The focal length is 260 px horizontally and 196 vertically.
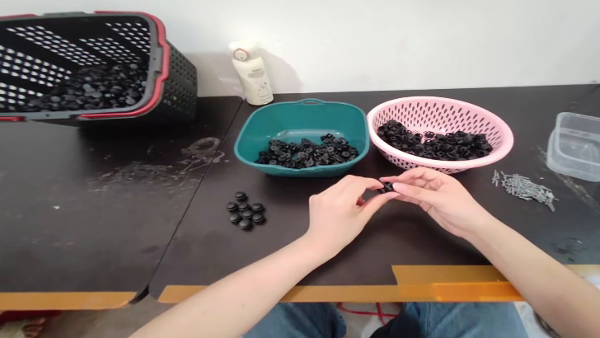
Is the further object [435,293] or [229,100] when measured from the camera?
[229,100]

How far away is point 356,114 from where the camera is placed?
0.487 meters

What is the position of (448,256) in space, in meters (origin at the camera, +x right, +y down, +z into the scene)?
(0.199, 0.153, 0.343)

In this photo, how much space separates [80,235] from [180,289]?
0.689 ft

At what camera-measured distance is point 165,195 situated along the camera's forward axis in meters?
0.474

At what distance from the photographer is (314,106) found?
49.6 cm

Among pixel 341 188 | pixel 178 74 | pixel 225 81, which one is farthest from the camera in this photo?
pixel 225 81

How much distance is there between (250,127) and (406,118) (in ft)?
1.047

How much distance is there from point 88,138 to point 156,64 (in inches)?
13.07

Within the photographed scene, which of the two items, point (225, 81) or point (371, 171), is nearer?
point (371, 171)

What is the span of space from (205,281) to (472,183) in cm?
44.7

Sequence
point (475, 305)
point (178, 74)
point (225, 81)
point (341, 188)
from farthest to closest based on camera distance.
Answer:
point (225, 81), point (178, 74), point (475, 305), point (341, 188)

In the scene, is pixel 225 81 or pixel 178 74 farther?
pixel 225 81

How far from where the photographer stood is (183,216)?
437 mm

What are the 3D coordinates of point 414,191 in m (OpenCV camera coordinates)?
(0.140, 0.035, 0.308)

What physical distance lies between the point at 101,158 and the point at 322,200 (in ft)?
1.658

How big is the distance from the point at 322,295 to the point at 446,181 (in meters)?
0.240

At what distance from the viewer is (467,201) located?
300 millimetres

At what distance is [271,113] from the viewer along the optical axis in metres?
0.504

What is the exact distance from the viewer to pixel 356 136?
495 mm

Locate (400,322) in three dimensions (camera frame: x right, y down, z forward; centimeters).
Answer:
(21.1, 41.9, 56.4)

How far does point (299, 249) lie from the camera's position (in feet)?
1.055

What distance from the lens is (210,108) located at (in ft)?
2.237
